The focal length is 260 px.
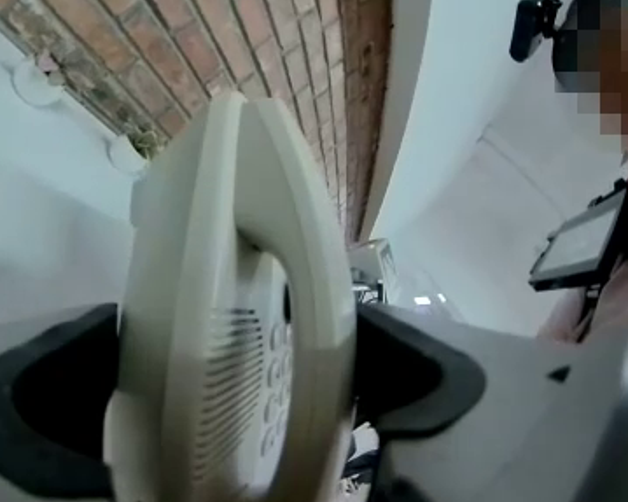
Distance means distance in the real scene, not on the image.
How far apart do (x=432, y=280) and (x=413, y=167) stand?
3298mm

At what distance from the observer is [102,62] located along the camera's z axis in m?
0.227

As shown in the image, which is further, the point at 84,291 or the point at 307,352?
the point at 84,291

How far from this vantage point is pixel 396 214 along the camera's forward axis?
218.9 centimetres

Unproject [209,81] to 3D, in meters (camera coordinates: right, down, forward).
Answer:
(-0.178, -0.306, 0.383)

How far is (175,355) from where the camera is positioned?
6.7cm

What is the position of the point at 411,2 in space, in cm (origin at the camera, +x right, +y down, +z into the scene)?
(25.8, -50.5, 42.5)

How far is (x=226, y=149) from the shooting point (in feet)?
0.238

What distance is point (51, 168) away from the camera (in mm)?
161

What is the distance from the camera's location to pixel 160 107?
360mm

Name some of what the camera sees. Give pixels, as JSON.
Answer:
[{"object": "telephone", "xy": [237, 366]}]

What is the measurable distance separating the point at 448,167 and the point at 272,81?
211.9 centimetres

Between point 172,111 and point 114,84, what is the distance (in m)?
0.124

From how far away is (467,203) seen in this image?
2952 mm

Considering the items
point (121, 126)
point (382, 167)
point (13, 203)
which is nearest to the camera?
point (13, 203)

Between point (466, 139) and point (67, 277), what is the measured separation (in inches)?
88.31

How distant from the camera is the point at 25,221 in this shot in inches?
4.75

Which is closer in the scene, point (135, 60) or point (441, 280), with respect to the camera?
point (135, 60)
